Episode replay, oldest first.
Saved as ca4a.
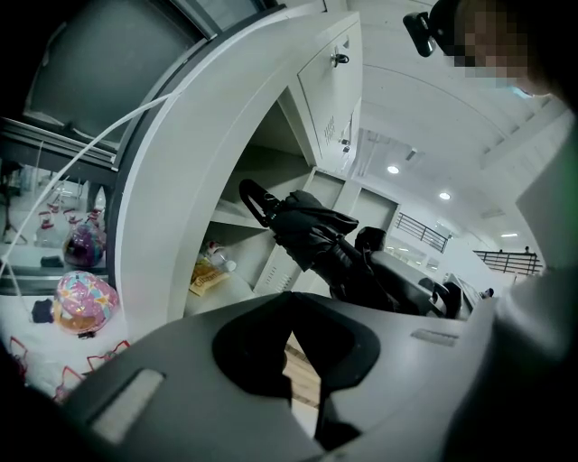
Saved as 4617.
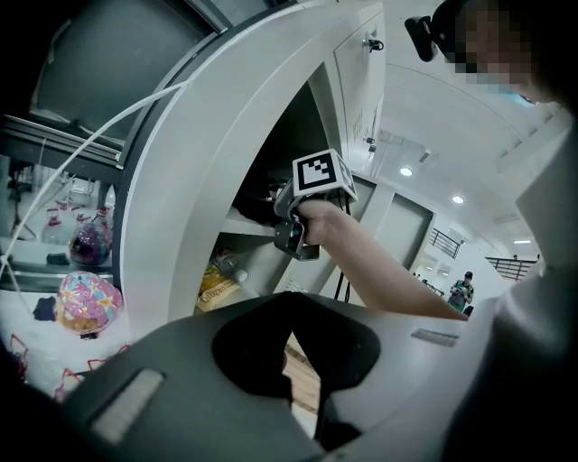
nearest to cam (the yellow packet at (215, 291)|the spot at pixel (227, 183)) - the spot at pixel (227, 183)
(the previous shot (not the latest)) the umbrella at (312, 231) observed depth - 15.1 centimeters
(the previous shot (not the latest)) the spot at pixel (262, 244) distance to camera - 41.6 centimeters
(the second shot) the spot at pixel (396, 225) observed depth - 25.7 centimeters
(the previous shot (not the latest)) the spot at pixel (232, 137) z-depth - 12.1 centimeters
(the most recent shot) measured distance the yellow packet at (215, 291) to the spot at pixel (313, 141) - 42.9 centimeters
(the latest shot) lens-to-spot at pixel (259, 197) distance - 23.0 centimeters
